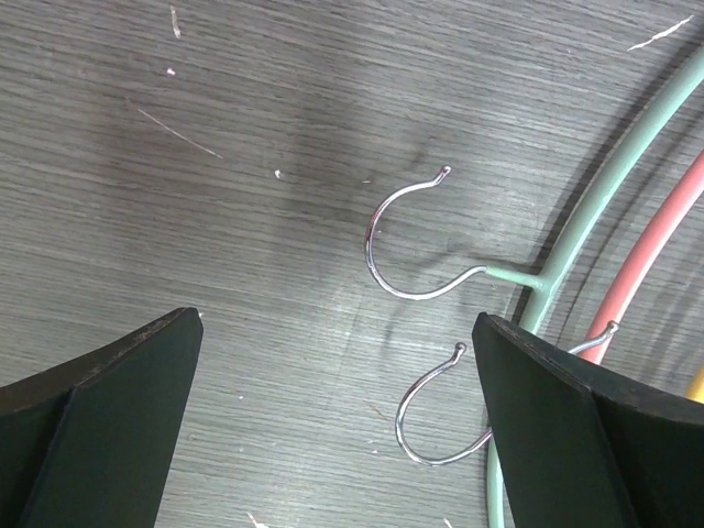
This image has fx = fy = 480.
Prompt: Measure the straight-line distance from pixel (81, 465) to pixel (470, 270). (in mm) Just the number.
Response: 155

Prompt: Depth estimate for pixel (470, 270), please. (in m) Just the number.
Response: 0.198

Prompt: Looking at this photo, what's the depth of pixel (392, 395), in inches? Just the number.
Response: 9.0

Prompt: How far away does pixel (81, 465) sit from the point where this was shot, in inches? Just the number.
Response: 3.2

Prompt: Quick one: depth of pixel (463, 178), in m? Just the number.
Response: 0.199

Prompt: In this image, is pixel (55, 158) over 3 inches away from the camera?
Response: yes

